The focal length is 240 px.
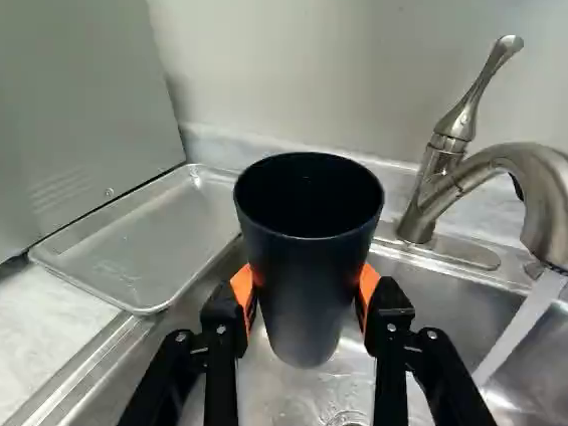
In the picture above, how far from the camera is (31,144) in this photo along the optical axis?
0.314 meters

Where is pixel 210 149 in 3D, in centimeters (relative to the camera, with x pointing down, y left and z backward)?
(-13.9, 16.0, -55.2)

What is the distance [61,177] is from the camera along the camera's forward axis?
13.84 inches

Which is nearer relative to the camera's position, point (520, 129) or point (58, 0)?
point (58, 0)

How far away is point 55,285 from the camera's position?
321 mm

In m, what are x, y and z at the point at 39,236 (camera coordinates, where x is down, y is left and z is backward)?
(0.033, 0.328, -0.342)

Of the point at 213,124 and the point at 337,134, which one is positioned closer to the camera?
the point at 337,134

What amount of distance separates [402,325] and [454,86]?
0.382 metres

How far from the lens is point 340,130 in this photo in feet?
1.447

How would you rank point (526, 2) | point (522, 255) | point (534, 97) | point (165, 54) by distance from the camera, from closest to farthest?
point (526, 2), point (534, 97), point (522, 255), point (165, 54)

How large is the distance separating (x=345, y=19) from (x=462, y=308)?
46.8cm

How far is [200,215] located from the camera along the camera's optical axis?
1.488 feet

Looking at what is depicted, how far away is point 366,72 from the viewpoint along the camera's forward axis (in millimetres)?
380

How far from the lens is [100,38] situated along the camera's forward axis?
356 mm

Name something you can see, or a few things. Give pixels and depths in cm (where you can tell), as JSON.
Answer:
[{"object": "metal tray", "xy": [145, 240], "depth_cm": 39.2}, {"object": "black cup", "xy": [308, 286]}, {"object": "sink", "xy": [285, 401], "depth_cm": 36.8}, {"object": "worktop", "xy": [28, 327], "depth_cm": 27.4}, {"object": "grey box", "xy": [67, 100], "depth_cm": 33.9}, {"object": "faucet", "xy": [550, 191], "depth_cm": 13.2}]

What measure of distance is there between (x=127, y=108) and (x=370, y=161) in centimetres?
41.5

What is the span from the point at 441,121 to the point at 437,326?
31.4cm

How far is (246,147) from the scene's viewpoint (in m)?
0.516
